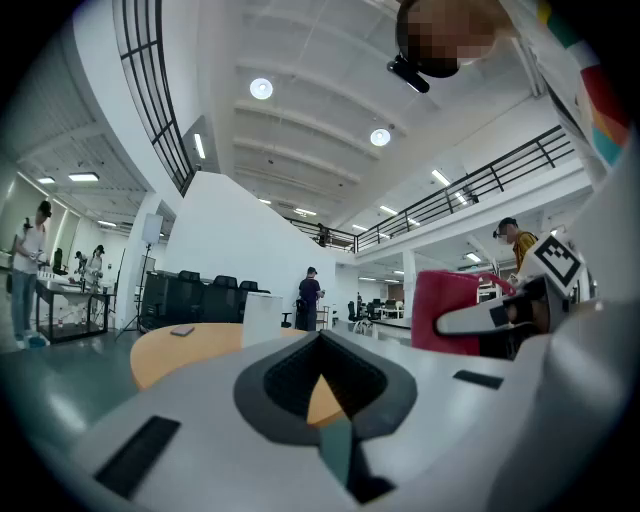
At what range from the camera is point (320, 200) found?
814.1 centimetres

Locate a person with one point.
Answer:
(310, 295)

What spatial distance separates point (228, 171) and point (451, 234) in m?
7.745

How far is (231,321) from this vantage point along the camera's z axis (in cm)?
180.8

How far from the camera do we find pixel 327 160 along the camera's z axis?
5.676 metres

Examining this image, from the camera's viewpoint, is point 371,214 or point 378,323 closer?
point 378,323

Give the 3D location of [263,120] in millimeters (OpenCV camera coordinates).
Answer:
(-1885, -4597, 3885)

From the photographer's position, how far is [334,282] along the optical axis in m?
3.949

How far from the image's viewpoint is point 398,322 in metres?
1.623

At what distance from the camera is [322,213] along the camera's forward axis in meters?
9.399

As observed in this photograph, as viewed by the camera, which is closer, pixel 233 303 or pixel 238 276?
pixel 233 303

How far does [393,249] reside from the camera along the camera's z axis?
455.8cm

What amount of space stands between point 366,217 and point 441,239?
579.6 cm

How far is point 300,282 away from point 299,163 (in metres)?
5.095

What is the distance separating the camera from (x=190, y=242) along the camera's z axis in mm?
2590

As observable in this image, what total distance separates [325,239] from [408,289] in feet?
12.841

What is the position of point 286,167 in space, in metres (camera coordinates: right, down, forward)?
(-1.447, -3.916, 5.973)

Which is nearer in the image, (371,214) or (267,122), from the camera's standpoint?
(267,122)
